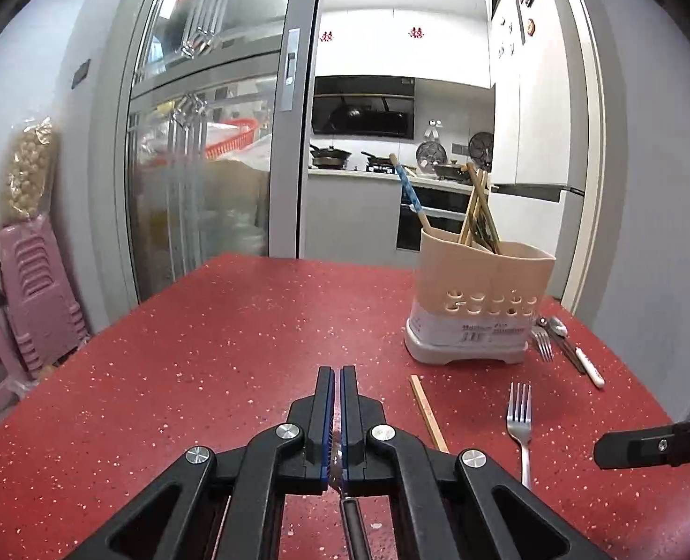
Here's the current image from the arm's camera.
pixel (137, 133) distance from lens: 0.691 m
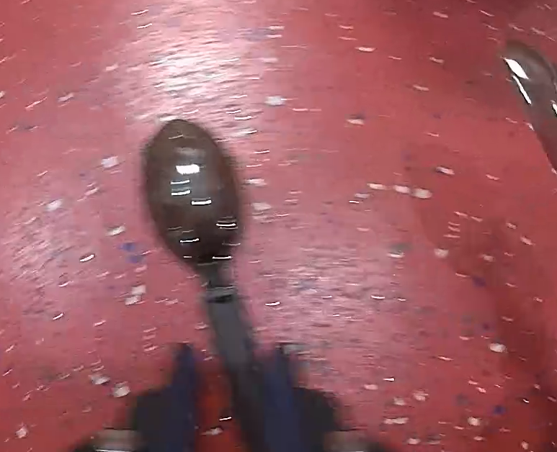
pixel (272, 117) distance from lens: 0.153 m
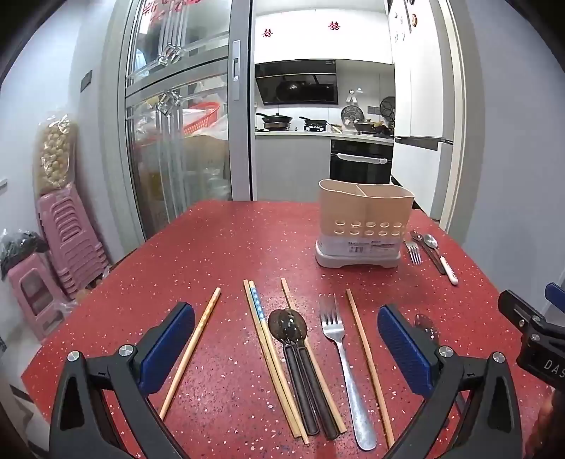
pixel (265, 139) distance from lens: 1.991 m
